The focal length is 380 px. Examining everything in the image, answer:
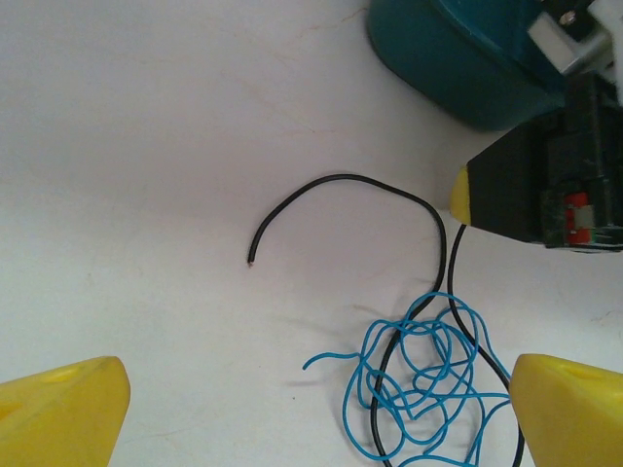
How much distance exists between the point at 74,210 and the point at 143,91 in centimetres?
6.7

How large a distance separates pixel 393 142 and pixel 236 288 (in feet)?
0.46

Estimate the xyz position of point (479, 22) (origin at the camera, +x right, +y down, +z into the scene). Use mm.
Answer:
(139, -174, 315)

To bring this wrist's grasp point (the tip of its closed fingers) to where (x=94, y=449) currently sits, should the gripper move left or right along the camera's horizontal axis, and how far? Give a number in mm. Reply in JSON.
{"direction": "left", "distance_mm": 49}

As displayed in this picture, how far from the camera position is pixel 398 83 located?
0.26 meters

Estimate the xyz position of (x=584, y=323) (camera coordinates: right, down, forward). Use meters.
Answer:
(0.208, 0.069, 0.289)

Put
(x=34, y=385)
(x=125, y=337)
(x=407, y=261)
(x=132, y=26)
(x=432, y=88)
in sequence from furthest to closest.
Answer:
(x=432, y=88)
(x=407, y=261)
(x=132, y=26)
(x=125, y=337)
(x=34, y=385)

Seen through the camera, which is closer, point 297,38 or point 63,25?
point 63,25

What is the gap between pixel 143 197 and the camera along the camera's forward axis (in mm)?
176

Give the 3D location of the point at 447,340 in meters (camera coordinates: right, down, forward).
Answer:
(0.082, 0.065, 0.231)

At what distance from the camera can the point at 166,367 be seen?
16.5 cm

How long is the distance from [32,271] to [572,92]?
225 mm

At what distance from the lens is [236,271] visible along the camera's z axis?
18.7 centimetres

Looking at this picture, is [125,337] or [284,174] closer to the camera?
[125,337]

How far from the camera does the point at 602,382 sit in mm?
74

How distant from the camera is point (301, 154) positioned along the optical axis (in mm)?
217

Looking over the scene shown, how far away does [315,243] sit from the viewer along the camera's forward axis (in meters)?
0.21

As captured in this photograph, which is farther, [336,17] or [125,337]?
[336,17]

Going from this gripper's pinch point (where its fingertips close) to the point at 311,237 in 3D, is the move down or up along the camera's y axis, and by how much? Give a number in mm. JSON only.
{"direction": "up", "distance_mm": 32}

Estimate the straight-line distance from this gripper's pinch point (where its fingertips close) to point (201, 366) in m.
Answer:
0.10

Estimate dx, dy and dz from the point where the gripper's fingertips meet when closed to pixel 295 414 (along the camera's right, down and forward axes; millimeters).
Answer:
(-10, 53, 90)

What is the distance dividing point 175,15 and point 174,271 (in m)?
0.14

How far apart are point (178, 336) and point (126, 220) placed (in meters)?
0.06

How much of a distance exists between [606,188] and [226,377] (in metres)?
0.17

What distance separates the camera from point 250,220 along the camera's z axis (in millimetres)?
196

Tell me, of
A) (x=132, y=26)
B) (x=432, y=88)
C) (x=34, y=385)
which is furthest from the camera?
(x=432, y=88)

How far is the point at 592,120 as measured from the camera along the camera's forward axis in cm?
14.1
